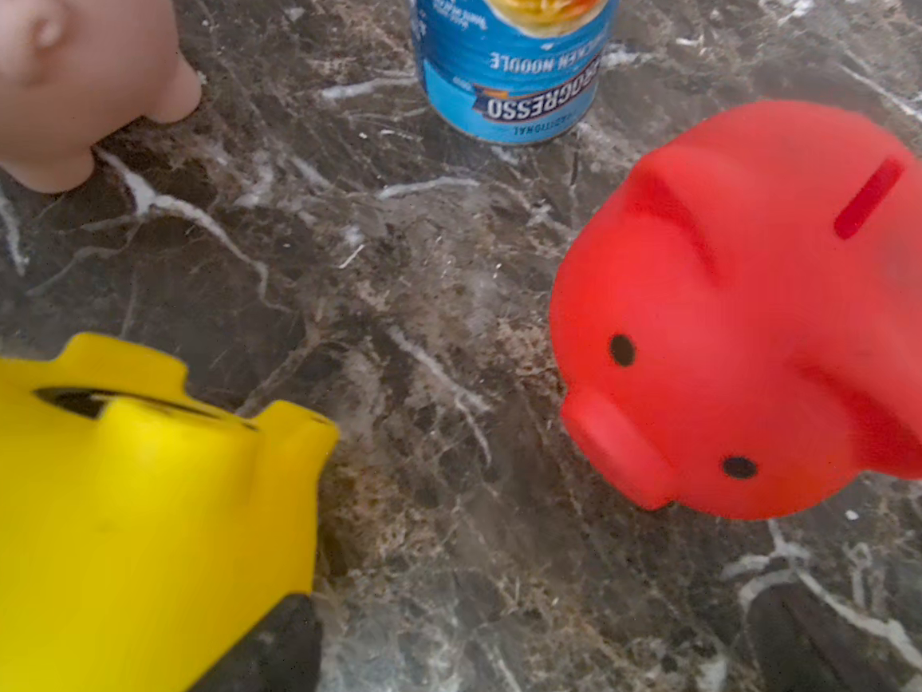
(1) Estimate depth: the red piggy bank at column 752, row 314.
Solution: 0.113m.
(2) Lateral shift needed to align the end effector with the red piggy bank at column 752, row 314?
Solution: Right by 0.045m.
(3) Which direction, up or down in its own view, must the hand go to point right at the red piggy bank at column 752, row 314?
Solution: Up.
